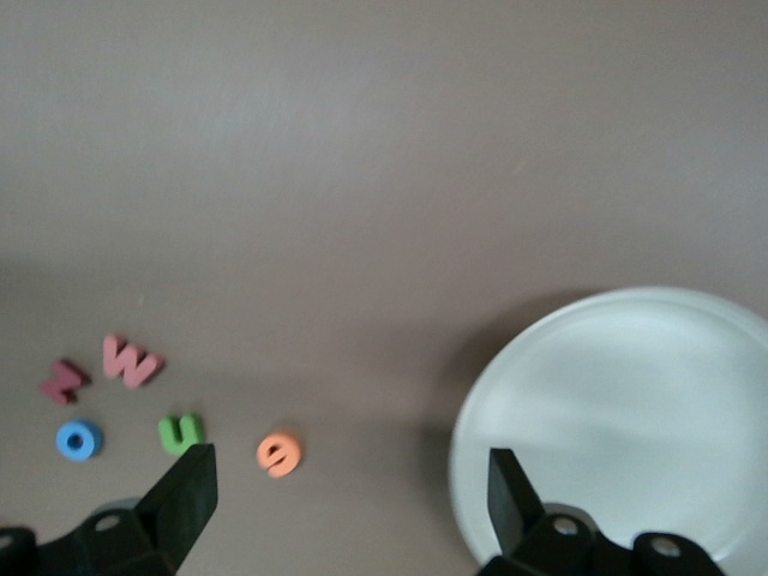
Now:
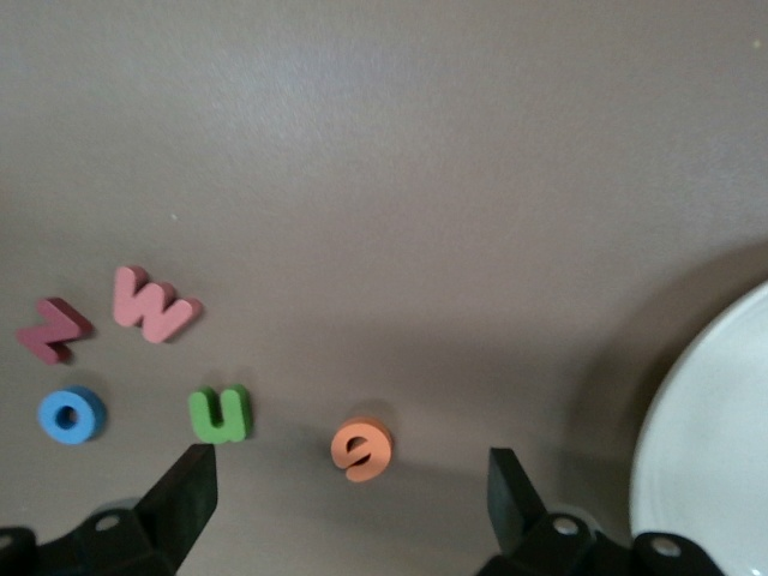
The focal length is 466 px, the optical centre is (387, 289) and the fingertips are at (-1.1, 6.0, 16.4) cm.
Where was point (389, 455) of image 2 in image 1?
[298, 457]
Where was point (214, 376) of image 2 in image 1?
[175, 407]
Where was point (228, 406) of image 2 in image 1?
[186, 428]
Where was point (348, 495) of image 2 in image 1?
[272, 486]
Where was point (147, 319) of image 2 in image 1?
[126, 370]
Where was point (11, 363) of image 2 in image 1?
[35, 405]
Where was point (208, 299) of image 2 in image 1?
[168, 354]
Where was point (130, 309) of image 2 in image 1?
[114, 364]
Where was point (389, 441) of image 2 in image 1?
[298, 447]
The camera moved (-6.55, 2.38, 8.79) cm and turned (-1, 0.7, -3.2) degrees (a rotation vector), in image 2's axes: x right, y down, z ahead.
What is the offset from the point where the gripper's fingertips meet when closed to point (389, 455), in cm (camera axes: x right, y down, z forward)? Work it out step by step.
Same point in image 1: (298, 457)
Lens distortion: small
Corrected for the turn = (298, 457) rotated by (1, -0.7, 3.2) degrees = (284, 443)
Shift in x = 284 - 389 = -105 px
Pixels from centre = 284 - 387 = -103 px
Depth = (focal length · move right - pixels from centre · move ahead) / shift = (466 · (-6.55) - (-103) · 8.79) / (-105) = (-3052.3 - (-905.37)) / (-105) = -2146.93 / (-105) = 20.4 cm
Right of the camera = (x - centre x) · depth / focal length = (389 - 387) · 20.4 / 466 = 0.1 cm
Down from the camera = (y - centre y) · depth / focal length = (455 - 289) · 20.4 / 466 = 7.3 cm
Offset = (right, down, depth) - fingertips = (0.1, 7.3, 20.4) - (-1.1, 6.0, 16.4) = (1.2, 1.3, 4.0) cm
Between the fingers? no
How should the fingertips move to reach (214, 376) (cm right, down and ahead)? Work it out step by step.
Same point in image 1: (175, 407)
Lens distortion: small
Corrected for the turn = (175, 407) rotated by (1, -0.7, 3.2) degrees = (163, 387)
Shift in x = 163 - 214 = -51 px
Pixels from centre = 163 - 387 = -224 px
Depth = (focal length · move right - pixels from centre · move ahead) / shift = (466 · (-6.55) - (-224) · 8.79) / (-51) = (-3052.3 - (-1968.96)) / (-51) = -1083.34 / (-51) = 21.2 cm
Right of the camera = (x - centre x) · depth / focal length = (214 - 387) · 21.2 / 466 = -7.9 cm
Down from the camera = (y - centre y) · depth / focal length = (376 - 289) · 21.2 / 466 = 4.0 cm
Offset = (right, down, depth) - fingertips = (-7.9, 4.0, 21.2) - (-1.1, 6.0, 16.4) = (-6.8, -2.0, 4.8) cm
Between the fingers? no
